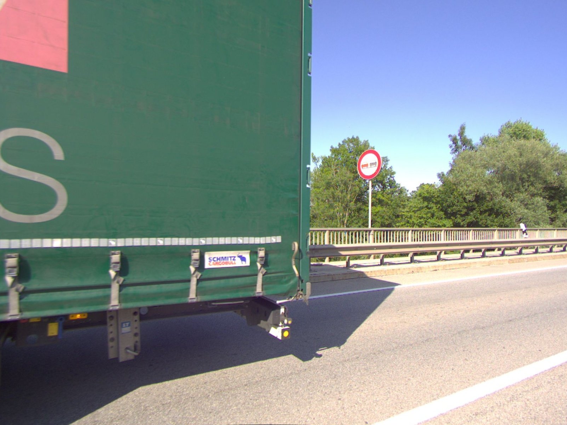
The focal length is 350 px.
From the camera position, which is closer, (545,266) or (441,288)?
(441,288)

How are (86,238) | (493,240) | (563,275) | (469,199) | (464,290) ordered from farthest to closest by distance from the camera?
(469,199)
(493,240)
(563,275)
(464,290)
(86,238)

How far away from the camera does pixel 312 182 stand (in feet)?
10.6

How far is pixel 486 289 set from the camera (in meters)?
7.53

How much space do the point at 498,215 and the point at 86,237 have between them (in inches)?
1746

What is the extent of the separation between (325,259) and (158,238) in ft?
5.03

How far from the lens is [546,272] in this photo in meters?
9.96

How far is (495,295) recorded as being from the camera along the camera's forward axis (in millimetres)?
6969

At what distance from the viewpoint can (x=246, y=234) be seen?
287 centimetres

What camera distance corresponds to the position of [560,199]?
39.5 meters

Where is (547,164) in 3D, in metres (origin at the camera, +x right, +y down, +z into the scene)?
(27.34, -4.80, 37.47)

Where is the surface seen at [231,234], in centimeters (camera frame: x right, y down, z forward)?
(-42, 17, 279)

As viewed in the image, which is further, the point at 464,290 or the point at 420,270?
the point at 420,270

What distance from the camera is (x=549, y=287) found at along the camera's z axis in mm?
7911

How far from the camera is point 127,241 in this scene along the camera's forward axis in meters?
2.32

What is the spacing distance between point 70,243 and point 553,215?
4883 cm

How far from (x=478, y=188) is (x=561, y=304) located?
36.9m

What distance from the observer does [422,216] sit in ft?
139

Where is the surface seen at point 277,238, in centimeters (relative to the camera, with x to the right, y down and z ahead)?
(-5, 22, 305)

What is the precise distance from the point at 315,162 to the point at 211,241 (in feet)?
4.01

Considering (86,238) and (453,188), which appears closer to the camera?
(86,238)

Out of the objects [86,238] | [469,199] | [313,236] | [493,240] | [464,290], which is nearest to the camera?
[86,238]

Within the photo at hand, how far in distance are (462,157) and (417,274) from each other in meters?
38.6
